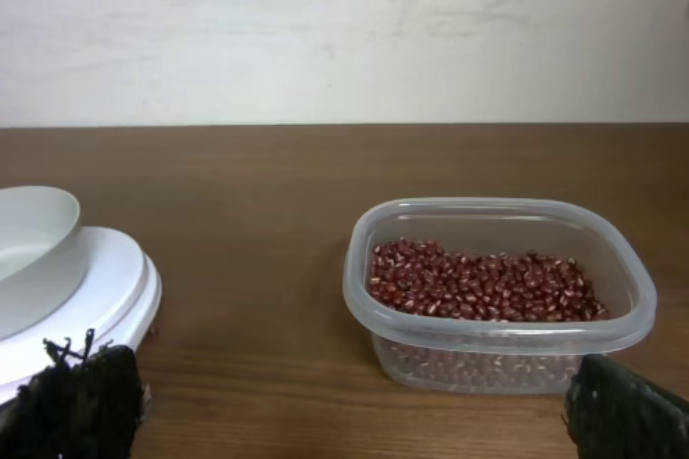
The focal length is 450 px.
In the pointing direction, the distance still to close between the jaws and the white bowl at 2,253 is 0.203 m.
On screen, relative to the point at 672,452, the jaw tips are higher.
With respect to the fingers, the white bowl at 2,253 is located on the left.
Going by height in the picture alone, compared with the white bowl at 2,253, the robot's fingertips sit lower.
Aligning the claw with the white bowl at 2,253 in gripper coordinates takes 0.258 m left and 0.091 m down.
